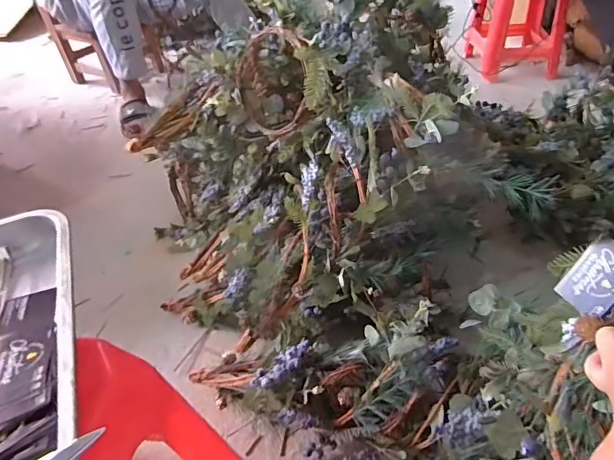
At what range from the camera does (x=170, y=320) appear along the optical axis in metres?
1.087

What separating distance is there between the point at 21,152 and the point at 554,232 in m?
1.660

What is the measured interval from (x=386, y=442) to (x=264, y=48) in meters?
0.745

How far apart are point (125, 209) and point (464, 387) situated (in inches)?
41.58

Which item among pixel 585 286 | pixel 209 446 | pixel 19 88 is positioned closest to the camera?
pixel 585 286

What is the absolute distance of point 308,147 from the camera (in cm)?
85.7

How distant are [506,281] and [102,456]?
36.21 inches

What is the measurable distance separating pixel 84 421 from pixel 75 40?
6.350 ft

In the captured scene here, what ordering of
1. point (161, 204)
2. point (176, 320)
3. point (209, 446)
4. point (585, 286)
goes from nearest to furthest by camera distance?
point (585, 286) → point (209, 446) → point (176, 320) → point (161, 204)

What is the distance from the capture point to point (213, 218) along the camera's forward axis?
1.127 meters

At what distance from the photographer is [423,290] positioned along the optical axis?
83.9 centimetres

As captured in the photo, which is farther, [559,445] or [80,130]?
[80,130]

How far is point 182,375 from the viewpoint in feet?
3.081

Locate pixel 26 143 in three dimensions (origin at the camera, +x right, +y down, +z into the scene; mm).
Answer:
(-911, -293, 1588)

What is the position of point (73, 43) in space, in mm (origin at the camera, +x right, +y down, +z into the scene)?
(-948, -776, 1929)

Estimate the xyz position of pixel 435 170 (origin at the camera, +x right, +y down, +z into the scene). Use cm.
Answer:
(23.1, -10.7, 76.6)

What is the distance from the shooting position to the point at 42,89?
2.096 m

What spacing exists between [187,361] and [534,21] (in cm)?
236.4

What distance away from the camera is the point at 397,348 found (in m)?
0.667

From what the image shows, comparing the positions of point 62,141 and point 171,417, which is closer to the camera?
point 171,417

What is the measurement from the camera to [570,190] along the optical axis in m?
1.038

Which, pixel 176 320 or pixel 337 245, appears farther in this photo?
pixel 176 320

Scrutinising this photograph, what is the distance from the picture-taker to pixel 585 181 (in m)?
0.998
